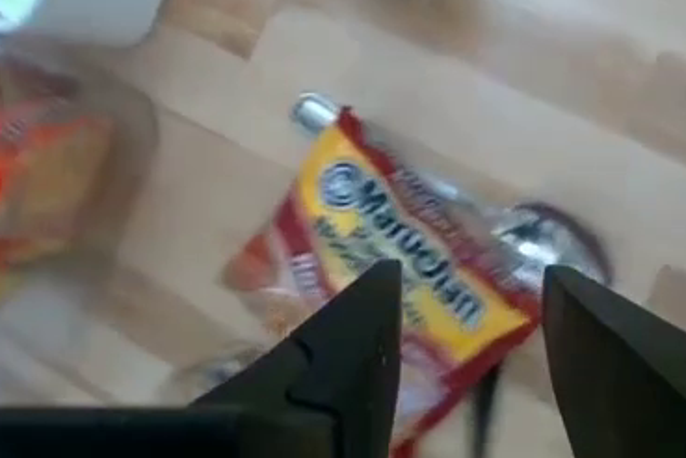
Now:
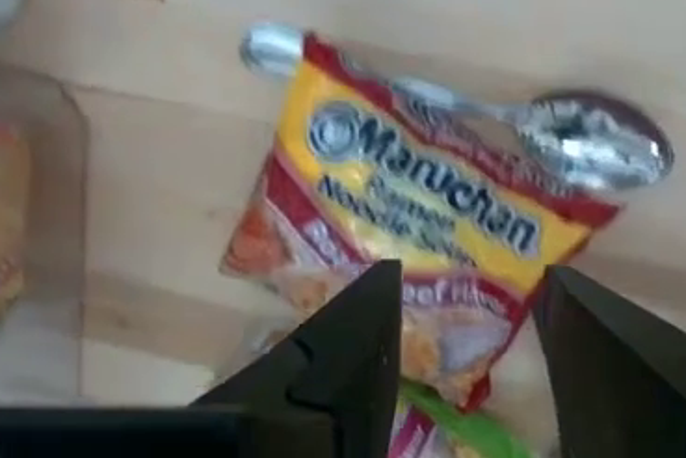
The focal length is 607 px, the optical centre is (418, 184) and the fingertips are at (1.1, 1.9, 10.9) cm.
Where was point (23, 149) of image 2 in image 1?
[105, 142]
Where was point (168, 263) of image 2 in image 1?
[177, 265]
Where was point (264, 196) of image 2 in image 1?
[272, 225]
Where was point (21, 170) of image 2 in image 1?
[97, 156]
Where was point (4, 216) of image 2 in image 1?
[69, 187]
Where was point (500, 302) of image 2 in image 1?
[438, 367]
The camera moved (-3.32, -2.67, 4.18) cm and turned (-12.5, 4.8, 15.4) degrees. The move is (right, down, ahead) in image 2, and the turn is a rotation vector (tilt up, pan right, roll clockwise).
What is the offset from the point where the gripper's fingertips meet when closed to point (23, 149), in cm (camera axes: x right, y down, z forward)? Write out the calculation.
Same point in image 1: (105, 142)
Lens distortion: small
Corrected for the turn = (105, 142) rotated by (12.5, -4.8, -15.4) degrees = (11, 101)
Shift in y = 101 - 149 = -48 px
Pixels from centre = 101 - 184 = -83 px
Depth = (focal length · move down - pixels from centre · move ahead) / shift = (607 · (-2.67) - (-83) · 4.18) / (-48) = (-1620.69 - (-346.94)) / (-48) = -1273.75 / (-48) = 26.5 cm
Right of the camera ≈ -17.5 cm
Down from the camera ≈ -1.5 cm
Offset = (right, down, depth) - fingertips = (-17.5, -1.5, 26.5) - (1.1, 1.9, 10.9) = (-18.6, -3.4, 15.6) cm
Between the fingers? no
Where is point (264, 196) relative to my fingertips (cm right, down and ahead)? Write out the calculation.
Same point in image 1: (272, 225)
Lens distortion: small
Corrected for the turn = (272, 225) rotated by (12.5, -4.8, -15.4) degrees = (216, 138)
Shift in y = 138 - 196 = -58 px
Pixels from centre = 138 - 184 = -46 px
Depth = (focal length · move down - pixels from centre · move ahead) / shift = (607 · (-2.67) - (-46) · 4.18) / (-58) = (-1620.69 - (-192.28)) / (-58) = -1428.41 / (-58) = 24.6 cm
Right of the camera = (x - centre x) · depth / focal length = (264 - 418) · 24.6 / 607 = -6.2 cm
Down from the camera = (y - centre y) · depth / focal length = (196 - 184) · 24.6 / 607 = 0.5 cm
Offset = (right, down, depth) - fingertips = (-6.2, 0.5, 24.6) - (1.1, 1.9, 10.9) = (-7.3, -1.4, 13.7) cm
Between the fingers? no
